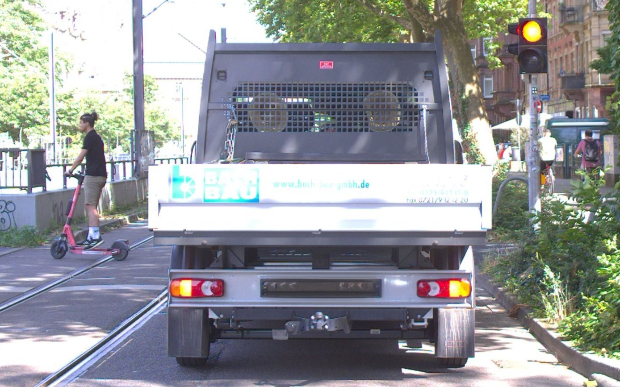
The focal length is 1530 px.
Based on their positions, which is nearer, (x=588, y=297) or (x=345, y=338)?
(x=345, y=338)

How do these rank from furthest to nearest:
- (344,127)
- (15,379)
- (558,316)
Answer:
(558,316) > (344,127) > (15,379)

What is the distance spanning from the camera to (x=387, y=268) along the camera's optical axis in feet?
36.6

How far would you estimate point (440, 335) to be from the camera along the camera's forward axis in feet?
34.2

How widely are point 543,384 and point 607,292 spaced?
2713 mm

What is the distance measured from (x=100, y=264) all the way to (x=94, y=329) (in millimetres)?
7502

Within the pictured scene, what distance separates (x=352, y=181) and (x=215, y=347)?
1.60m

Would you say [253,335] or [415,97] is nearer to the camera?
[253,335]

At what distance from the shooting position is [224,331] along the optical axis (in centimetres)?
975

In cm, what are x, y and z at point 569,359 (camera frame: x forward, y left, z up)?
(1086, -185, -117)

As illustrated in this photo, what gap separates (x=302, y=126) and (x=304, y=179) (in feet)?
7.96

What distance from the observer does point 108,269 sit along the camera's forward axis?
63.1 feet

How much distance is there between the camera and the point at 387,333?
34.0 ft

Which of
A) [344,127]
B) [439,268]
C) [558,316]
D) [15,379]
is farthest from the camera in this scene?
[558,316]

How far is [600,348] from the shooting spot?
1062 cm

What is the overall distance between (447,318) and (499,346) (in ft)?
6.44

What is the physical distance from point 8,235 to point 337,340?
45.2ft

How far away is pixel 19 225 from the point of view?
24.5 m

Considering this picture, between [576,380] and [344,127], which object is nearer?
[576,380]

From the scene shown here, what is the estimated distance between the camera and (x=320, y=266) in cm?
1143

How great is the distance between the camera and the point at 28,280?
17.7m

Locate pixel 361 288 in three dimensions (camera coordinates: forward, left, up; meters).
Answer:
(9.64, -0.32, -0.59)

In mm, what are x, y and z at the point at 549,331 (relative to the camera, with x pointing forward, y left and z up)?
(12296, -1924, -1109)
